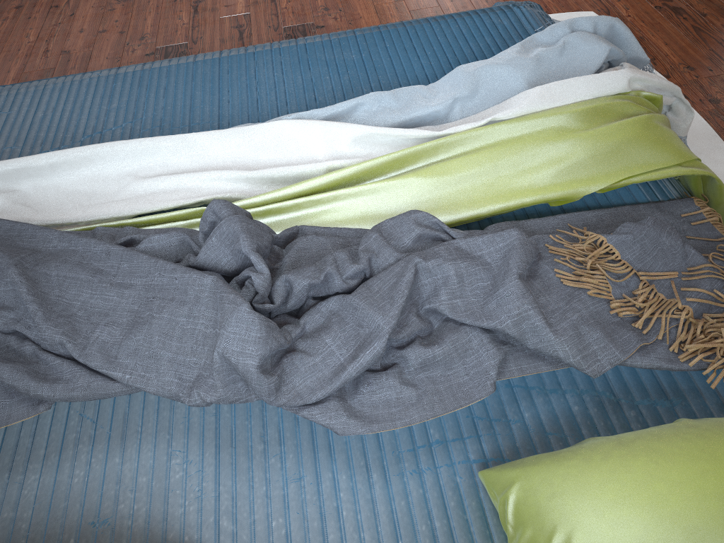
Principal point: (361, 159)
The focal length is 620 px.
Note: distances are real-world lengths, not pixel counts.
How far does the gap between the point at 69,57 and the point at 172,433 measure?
198 centimetres

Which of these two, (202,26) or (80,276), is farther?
(202,26)

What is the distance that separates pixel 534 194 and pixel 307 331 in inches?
21.5

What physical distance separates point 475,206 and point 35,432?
35.4 inches

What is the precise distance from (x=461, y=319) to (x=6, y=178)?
1.10 m

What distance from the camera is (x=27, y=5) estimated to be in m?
2.96

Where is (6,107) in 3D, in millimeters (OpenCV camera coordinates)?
(-1036, -151, 1795)

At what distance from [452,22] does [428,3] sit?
29.4 inches

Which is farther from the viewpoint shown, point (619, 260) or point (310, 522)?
point (619, 260)

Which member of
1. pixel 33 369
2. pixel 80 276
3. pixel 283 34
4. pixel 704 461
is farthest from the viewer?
pixel 283 34

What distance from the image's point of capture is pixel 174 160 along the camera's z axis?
4.88 feet

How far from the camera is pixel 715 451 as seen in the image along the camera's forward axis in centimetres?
80

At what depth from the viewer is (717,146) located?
184cm

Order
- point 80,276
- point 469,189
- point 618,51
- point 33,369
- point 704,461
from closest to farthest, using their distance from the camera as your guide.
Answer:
point 704,461 < point 33,369 < point 80,276 < point 469,189 < point 618,51

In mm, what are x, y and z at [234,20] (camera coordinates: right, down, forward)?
(-555, -606, 2682)

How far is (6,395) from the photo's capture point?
3.29ft

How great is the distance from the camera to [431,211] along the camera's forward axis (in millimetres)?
1263

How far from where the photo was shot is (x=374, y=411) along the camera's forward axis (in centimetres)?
95

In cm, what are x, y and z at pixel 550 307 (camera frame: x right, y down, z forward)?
(32, 25, 104)

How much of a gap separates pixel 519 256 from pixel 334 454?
0.45 meters

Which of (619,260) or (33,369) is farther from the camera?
(619,260)

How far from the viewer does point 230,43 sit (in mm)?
2540

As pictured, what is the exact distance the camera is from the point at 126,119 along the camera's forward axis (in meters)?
1.70
